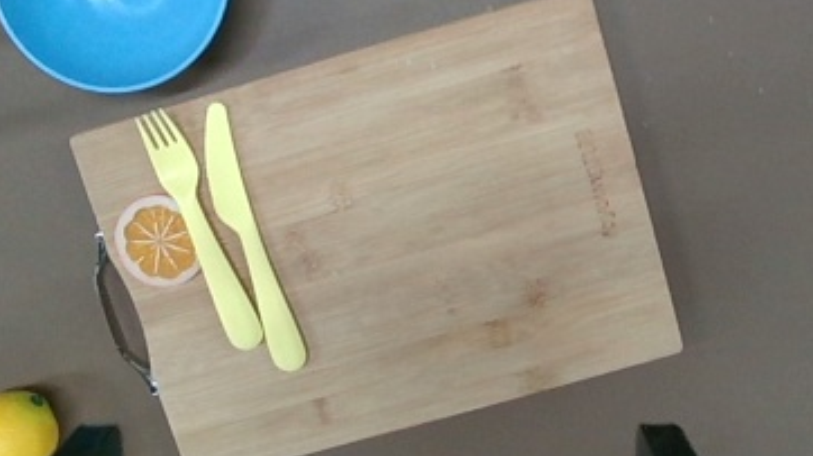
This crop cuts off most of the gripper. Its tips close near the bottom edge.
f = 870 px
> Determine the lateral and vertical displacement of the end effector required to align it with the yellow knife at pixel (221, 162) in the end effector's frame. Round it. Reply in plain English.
The planar move that aligns the end effector with the yellow knife at pixel (221, 162) is 0.12 metres left and 0.00 metres up.
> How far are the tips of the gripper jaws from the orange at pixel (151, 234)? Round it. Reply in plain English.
Distance from the fingertips to the orange at pixel (151, 234): 0.40 metres.
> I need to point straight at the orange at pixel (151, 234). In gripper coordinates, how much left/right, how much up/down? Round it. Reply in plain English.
In gripper coordinates, pointing the fingers straight at the orange at pixel (151, 234) calls for a shift of 0.16 metres left and 0.04 metres down.
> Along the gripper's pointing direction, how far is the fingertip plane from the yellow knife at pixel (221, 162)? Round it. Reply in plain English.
The remaining forward travel before the fingers are even with the yellow knife at pixel (221, 162) is 0.37 metres.
